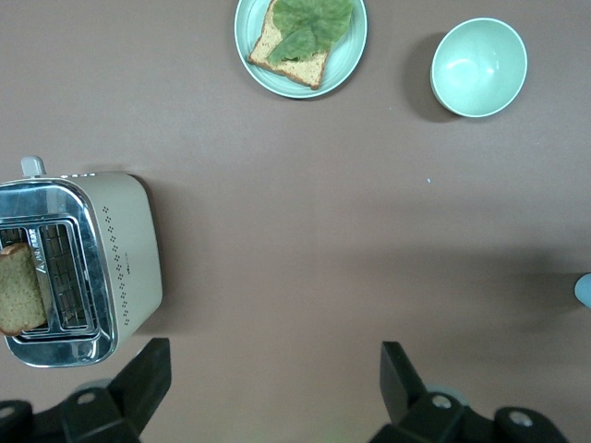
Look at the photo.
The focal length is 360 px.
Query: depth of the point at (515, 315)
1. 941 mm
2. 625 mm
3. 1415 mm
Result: 2
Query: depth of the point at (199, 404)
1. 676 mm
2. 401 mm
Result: 1
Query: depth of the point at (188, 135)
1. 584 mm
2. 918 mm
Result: 1
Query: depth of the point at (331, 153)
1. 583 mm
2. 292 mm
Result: 1
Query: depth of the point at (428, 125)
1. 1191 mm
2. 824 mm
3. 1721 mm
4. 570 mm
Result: 4
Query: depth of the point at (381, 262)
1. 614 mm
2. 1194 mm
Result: 1
